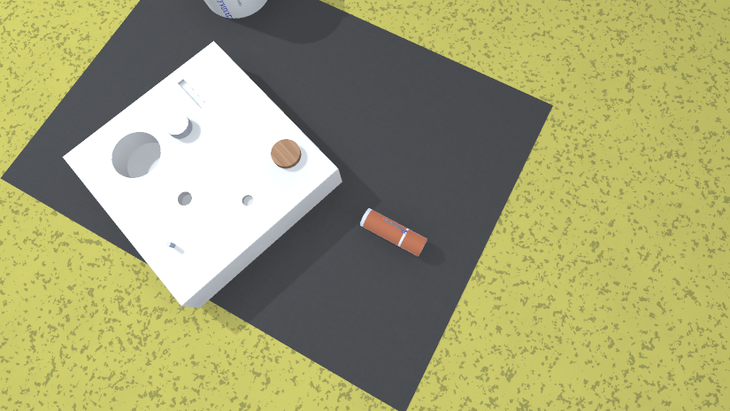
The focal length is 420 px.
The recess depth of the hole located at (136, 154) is 3 centimetres.
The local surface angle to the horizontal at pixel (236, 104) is 0 deg.
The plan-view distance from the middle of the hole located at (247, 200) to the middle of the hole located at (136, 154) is 13 centimetres.
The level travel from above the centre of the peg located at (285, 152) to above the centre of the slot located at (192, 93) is 13 centimetres.
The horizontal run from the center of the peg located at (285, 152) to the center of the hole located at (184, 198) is 11 centimetres.
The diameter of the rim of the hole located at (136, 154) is 5 centimetres.
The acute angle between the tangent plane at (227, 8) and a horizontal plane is 85 deg.
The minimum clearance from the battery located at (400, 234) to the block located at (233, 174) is 5 centimetres.
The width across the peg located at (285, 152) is 3 centimetres.
